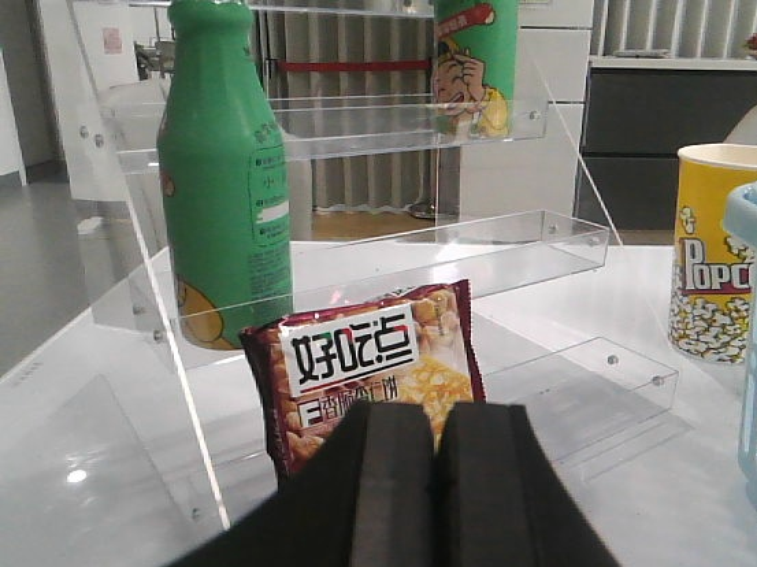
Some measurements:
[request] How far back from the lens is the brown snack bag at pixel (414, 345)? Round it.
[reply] 0.39 metres from the camera.
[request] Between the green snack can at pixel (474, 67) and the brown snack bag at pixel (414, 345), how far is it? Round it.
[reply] They're about 0.24 metres apart.
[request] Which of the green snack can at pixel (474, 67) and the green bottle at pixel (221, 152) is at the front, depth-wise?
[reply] The green bottle is nearer.
